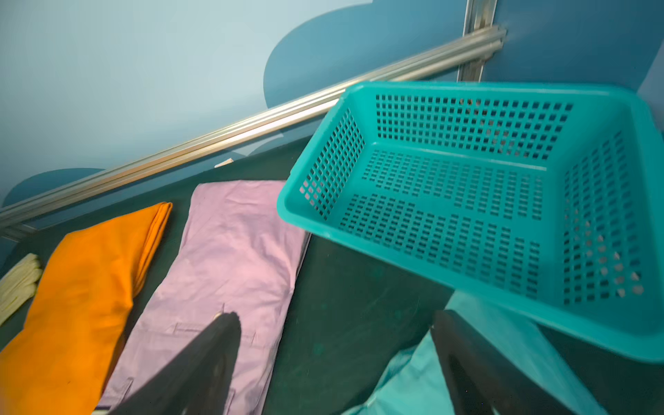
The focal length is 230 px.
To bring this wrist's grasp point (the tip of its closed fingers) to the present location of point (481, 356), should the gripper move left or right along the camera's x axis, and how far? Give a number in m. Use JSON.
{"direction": "right", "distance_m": 0.045}

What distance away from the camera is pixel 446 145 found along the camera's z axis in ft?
1.303

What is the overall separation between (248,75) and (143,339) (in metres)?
0.436

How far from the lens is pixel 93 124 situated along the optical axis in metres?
0.452

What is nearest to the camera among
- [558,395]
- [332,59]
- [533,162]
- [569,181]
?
[558,395]

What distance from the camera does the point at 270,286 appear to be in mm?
333

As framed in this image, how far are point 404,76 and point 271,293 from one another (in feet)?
1.407

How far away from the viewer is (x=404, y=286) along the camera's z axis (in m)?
0.312

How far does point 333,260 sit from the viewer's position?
358 mm

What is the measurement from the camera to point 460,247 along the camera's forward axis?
0.317 m

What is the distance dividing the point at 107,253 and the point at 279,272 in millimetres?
388

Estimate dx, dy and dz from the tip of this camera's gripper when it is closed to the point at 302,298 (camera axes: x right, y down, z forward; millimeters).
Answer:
(-41, 81, 241)

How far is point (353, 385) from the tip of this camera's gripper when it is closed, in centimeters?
22.8

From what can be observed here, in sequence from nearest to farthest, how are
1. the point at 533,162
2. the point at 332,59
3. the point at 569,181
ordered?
the point at 569,181 → the point at 533,162 → the point at 332,59

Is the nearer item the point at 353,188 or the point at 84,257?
the point at 353,188

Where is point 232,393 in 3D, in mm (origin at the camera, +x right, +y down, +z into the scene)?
(-113, 208, 269)

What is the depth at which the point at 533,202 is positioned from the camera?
32.4 cm

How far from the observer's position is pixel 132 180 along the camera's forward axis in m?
0.530

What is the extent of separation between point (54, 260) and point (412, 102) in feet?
2.532

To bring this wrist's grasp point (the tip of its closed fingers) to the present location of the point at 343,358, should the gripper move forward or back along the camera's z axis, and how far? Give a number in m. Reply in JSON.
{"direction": "forward", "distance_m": 0.188}

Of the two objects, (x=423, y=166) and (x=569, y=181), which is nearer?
(x=569, y=181)

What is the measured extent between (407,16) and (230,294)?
20.82 inches

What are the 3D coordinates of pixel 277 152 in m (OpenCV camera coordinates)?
(-0.120, -0.104, 0.533)

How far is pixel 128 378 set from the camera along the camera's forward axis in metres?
0.305

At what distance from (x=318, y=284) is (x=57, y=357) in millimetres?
416

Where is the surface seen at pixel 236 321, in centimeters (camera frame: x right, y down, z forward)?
(-3.9, 4.6, 9.6)

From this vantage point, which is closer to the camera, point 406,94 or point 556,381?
point 556,381
